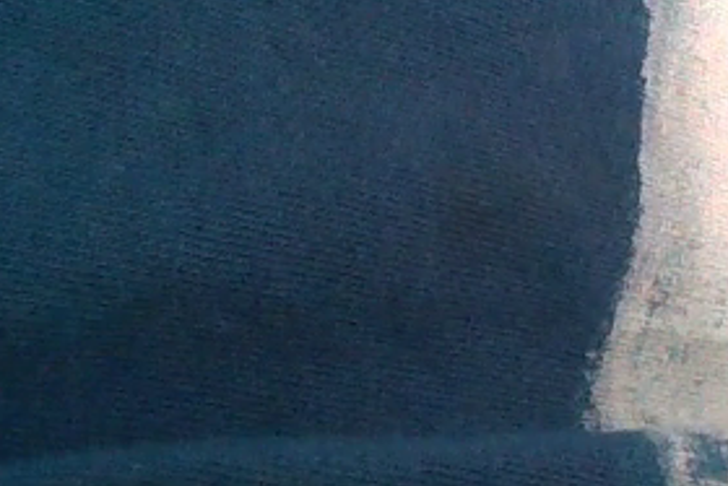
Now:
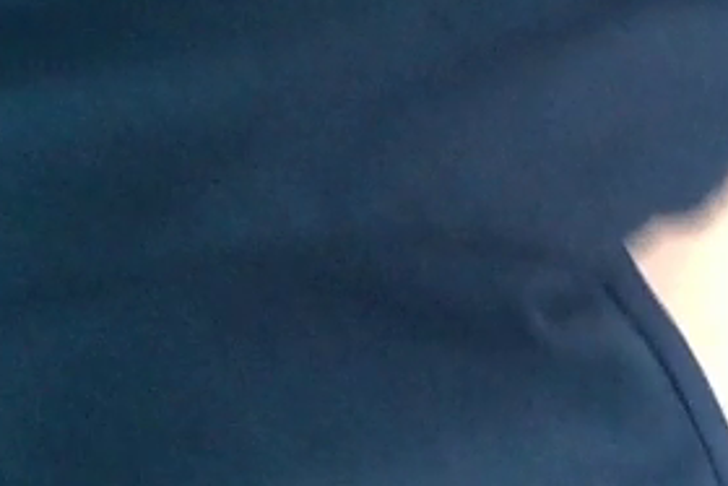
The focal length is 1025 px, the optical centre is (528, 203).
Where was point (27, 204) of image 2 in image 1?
out of view
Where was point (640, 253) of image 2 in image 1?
out of view
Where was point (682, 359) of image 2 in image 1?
out of view
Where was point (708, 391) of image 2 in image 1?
out of view
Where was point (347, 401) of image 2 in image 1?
out of view
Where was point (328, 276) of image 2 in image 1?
out of view
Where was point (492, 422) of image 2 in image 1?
out of view
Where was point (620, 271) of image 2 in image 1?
out of view
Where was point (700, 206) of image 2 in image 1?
out of view
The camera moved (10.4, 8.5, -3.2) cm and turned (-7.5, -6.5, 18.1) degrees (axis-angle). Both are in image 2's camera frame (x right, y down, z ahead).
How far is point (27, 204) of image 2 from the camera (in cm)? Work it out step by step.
In image 1: out of view, so can't triangulate
Depth ≈ 13.9 cm
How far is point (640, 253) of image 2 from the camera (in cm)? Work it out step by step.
In image 1: out of view, so can't triangulate
Depth ≈ 17.2 cm
